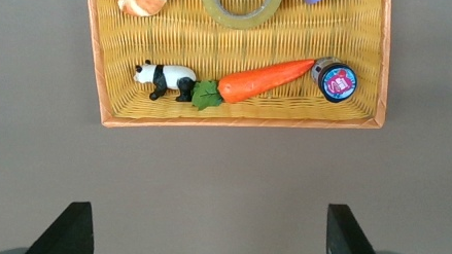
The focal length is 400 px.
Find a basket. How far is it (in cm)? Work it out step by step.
Position in the image: (345, 27)
Opposite edges: (90, 20), (389, 20)
Span in the image = 389 − 90 = 299 px
Physical span ≈ 39.8 cm
Depth = focal length × physical span / span in the image = 400 × 39.8 / 299 = 53.2 cm
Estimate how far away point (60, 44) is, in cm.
60.5
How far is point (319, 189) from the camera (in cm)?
63.4
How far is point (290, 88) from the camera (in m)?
0.596
